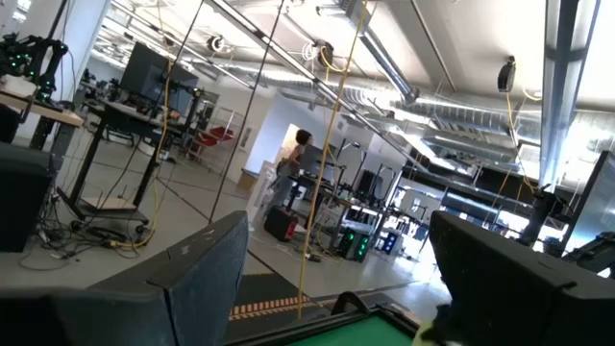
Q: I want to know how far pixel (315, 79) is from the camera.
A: 534.4 centimeters
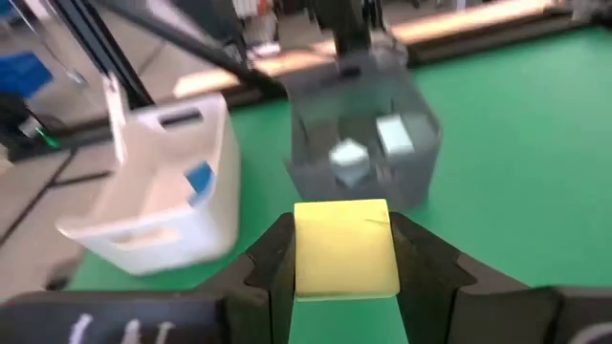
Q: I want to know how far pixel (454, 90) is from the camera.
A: 41.7 centimeters
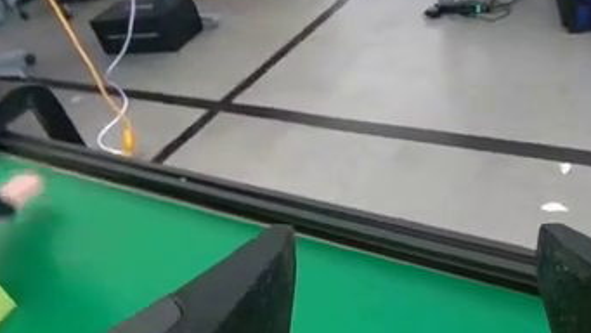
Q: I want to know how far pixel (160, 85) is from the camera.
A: 277.9 centimeters
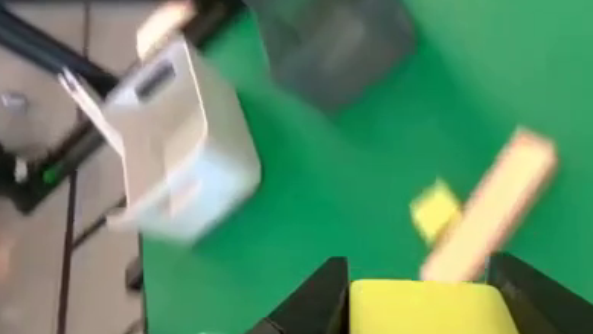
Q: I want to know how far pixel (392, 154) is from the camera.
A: 40.0 centimeters
